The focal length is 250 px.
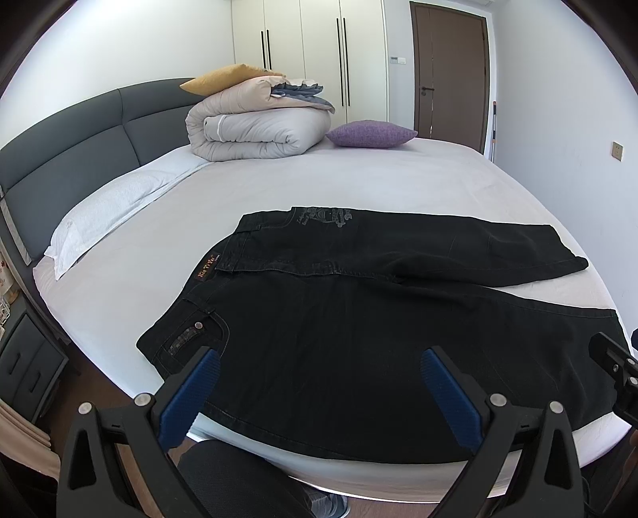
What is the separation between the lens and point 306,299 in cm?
27.2

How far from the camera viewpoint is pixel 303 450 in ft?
0.51

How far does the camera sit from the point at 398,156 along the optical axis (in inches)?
34.69

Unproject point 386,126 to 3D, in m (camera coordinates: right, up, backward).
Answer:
(0.293, 0.687, -0.940)

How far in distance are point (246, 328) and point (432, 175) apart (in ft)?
2.43

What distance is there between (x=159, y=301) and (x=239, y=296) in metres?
0.17

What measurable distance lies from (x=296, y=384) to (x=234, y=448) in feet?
0.29

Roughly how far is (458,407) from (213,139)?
1.33 metres

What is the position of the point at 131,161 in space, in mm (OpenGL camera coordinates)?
(-1139, 687, -1011)

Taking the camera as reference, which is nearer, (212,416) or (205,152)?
(212,416)

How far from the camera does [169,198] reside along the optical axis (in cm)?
73.7

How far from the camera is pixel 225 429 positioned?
0.18 m

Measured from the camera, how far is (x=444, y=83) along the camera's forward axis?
5.795 feet

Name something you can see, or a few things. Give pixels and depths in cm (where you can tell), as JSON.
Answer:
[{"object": "brown door", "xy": [451, 72]}, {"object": "rolled duvet", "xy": [255, 128], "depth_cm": 88.5}, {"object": "dark grey headboard", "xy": [80, 148]}, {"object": "bed", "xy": [359, 179], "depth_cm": 67.0}, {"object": "purple cushion", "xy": [371, 134], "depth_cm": 94.9}]

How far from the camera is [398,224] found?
14.81 inches

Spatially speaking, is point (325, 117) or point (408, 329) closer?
point (408, 329)

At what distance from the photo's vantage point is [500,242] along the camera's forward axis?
334 mm

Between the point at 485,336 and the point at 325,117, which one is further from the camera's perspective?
the point at 325,117
